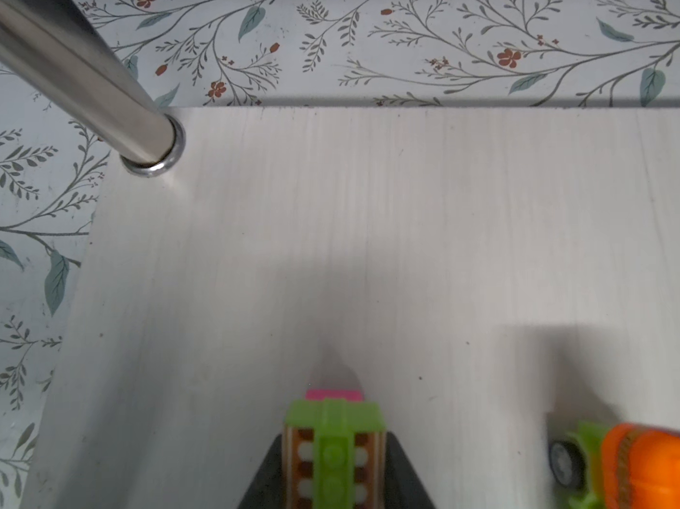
Operator: Does the orange-and-green car at (671, 489) lie left or right of the jaws?
Robot: right
Operator: Please estimate the fingertips' distance from the lime-green-and-pink plastic toy car at (333, 478). Use m. Just the number.
Robot: 0.017
